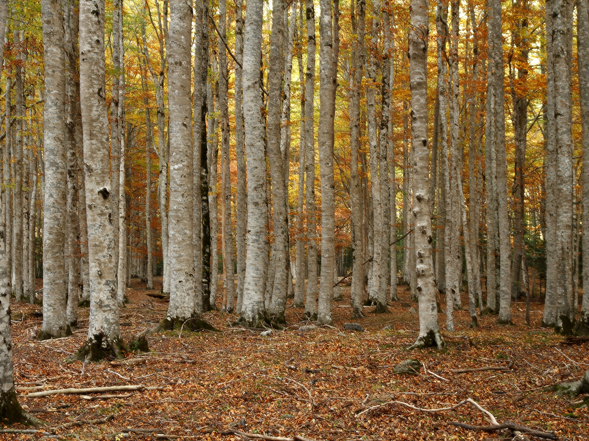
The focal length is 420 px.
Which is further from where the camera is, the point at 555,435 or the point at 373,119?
the point at 373,119

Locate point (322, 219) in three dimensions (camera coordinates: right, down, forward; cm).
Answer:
(65, -3, 992)

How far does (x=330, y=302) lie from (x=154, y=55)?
19.0m

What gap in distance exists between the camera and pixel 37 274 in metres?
27.6

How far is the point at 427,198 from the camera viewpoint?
6575 mm

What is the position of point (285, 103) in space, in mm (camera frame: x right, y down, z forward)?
(-275, -3551, 12707)

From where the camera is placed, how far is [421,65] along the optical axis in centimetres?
672

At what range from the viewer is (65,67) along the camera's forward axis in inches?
330

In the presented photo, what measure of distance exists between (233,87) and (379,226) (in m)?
13.4

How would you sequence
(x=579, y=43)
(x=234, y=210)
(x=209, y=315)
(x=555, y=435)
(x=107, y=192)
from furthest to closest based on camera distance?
(x=234, y=210)
(x=209, y=315)
(x=579, y=43)
(x=107, y=192)
(x=555, y=435)

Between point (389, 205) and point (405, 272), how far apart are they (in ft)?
24.5

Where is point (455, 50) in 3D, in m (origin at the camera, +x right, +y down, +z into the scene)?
(4.16, -4.40, 10.79)

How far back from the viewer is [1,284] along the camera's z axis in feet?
12.1

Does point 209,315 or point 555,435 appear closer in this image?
point 555,435

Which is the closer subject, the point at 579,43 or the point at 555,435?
the point at 555,435

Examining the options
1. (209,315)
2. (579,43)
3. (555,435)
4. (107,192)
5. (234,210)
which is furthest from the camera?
(234,210)

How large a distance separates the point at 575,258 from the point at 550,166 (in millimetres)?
8982

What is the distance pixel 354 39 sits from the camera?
47.8 feet

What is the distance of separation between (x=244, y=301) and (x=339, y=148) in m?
20.4

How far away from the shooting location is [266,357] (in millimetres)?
6906

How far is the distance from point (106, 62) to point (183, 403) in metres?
21.7

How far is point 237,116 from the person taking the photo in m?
12.8

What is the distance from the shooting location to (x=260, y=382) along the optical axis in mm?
5496
